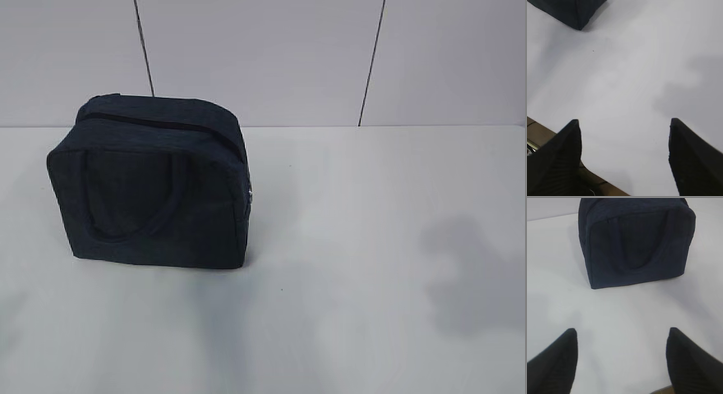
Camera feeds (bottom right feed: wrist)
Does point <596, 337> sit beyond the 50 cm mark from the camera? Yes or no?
No.

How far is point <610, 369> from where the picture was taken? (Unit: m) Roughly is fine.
0.30 m.

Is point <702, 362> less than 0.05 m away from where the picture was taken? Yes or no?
No.

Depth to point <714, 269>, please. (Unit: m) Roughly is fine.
0.45 m.

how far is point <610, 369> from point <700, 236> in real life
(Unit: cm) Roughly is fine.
40 cm.

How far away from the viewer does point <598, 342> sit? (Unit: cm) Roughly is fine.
33 cm.

